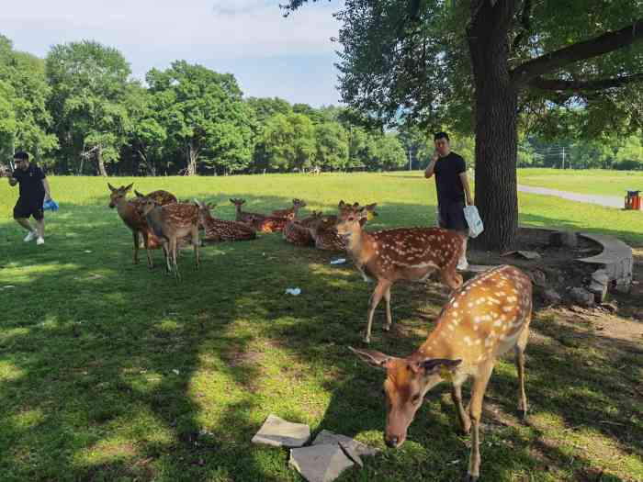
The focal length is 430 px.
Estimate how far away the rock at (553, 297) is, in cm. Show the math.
Edges: (543, 296), (561, 296)
Real span ≈ 26.5 cm
Apparent span = 561 - 543 = 18 px
Depth = focal length × real span / apparent span = 430 × 26.5 / 18 = 633.1 cm
